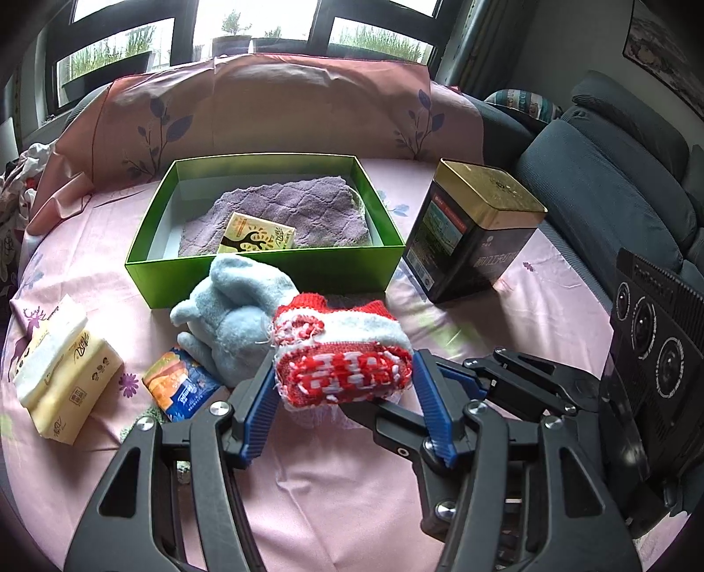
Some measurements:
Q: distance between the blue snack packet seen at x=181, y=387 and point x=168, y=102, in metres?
0.508 metres
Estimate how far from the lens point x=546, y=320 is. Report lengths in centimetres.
34.0 centimetres
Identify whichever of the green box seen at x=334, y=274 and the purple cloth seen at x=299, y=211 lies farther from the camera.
the purple cloth
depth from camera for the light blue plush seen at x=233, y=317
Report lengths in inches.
6.7 inches
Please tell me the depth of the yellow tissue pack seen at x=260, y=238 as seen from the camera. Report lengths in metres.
0.266 metres
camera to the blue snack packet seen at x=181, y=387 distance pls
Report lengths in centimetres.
16.3 centimetres
